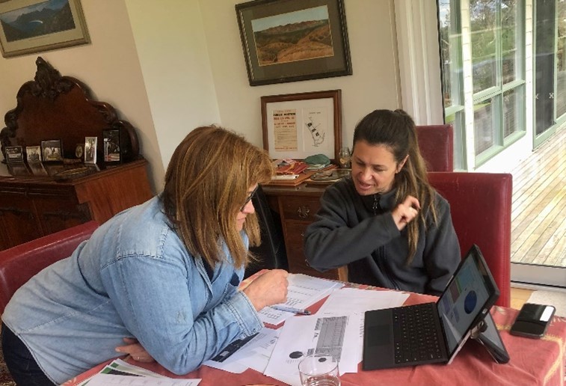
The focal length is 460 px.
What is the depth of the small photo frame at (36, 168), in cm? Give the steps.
Endpoints: (27, 163), (48, 175)
Physical span ≈ 16.3 cm
Span in pixels = √((48 − 27)² + (175 − 163)²) = 24 px
Depth = focal length × physical span ÷ span in pixels = 460 × 16.3 ÷ 24 = 312.4 cm
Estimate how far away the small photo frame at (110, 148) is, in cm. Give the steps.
Endpoints: (111, 129), (112, 162)
Physical span ≈ 20.9 cm
Span in pixels = √((112 − 111)² + (162 − 129)²) = 33 px
Depth = focal length × physical span ÷ span in pixels = 460 × 20.9 ÷ 33 = 291.3 cm
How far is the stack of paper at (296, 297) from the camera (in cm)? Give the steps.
Endpoints: (263, 322), (331, 280)
Physical span ≈ 22.6 cm
Span in pixels = √((331 − 263)² + (322 − 280)²) = 80 px
Depth = focal length × physical span ÷ span in pixels = 460 × 22.6 ÷ 80 = 129.9 cm
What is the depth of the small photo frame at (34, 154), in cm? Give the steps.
Endpoints: (33, 145), (33, 163)
Physical span ≈ 12.6 cm
Span in pixels = 163 − 145 = 18 px
Depth = focal length × physical span ÷ span in pixels = 460 × 12.6 ÷ 18 = 322.0 cm
